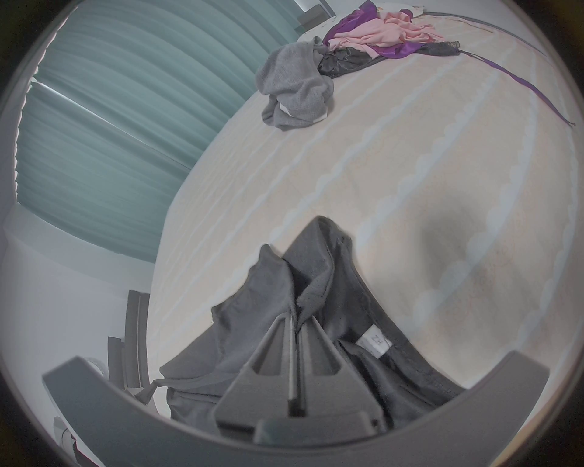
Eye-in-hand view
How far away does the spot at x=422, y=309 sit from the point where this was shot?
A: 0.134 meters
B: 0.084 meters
B: 0.084 meters
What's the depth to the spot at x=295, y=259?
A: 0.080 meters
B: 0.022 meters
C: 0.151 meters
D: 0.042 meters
C: 0.151 meters
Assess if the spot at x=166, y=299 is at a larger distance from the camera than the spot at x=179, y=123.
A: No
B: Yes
A: No
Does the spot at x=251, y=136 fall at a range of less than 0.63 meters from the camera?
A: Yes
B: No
A: Yes
